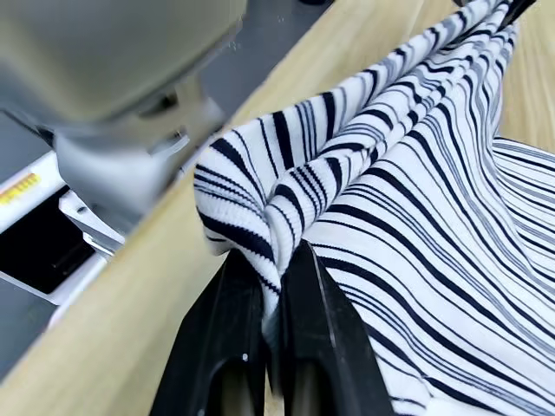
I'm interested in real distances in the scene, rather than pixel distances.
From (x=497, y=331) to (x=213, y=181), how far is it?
0.140 meters

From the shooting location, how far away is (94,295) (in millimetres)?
129

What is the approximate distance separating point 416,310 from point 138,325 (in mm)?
124

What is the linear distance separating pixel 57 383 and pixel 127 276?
0.050 meters

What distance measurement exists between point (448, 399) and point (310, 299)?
0.087 metres

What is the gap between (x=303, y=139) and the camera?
0.317 feet

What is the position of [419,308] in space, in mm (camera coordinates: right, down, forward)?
(59, 36, 110)

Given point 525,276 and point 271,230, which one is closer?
point 271,230

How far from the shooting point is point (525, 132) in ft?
0.714

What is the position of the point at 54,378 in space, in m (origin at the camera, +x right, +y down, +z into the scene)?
(-0.095, 0.066, 0.110)

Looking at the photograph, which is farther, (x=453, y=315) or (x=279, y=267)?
(x=453, y=315)

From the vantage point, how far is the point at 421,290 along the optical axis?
0.370 ft

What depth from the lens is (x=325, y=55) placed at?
0.262m

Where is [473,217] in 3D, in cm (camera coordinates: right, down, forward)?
(10.7, -0.2, 14.4)

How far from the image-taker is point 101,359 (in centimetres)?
11.5

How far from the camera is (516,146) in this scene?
183 mm

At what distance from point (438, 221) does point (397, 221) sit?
0.031 m

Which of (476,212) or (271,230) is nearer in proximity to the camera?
(271,230)

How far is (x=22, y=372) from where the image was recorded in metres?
0.109

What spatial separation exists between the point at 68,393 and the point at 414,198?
6.78 inches

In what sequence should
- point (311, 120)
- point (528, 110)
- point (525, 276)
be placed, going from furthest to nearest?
point (528, 110), point (525, 276), point (311, 120)

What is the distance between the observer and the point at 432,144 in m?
0.139

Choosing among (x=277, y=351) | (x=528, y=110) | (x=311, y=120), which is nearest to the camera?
(x=277, y=351)
